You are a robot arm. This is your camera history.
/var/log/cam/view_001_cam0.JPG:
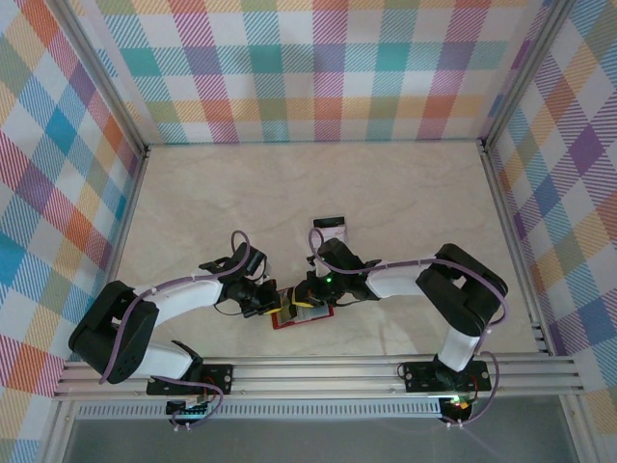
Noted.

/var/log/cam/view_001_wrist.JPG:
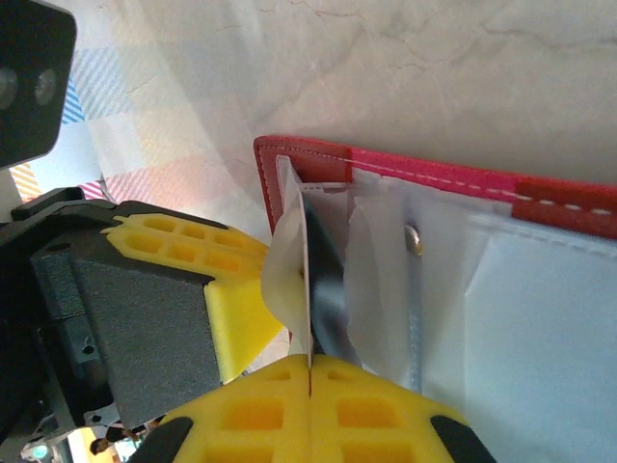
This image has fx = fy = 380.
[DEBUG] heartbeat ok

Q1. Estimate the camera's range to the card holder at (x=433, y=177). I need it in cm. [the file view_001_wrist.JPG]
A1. 7.5 cm

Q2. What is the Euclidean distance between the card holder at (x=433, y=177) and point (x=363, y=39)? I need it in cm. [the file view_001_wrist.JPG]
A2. 3.7 cm

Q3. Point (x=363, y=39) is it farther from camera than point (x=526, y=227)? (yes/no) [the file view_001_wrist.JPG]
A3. yes

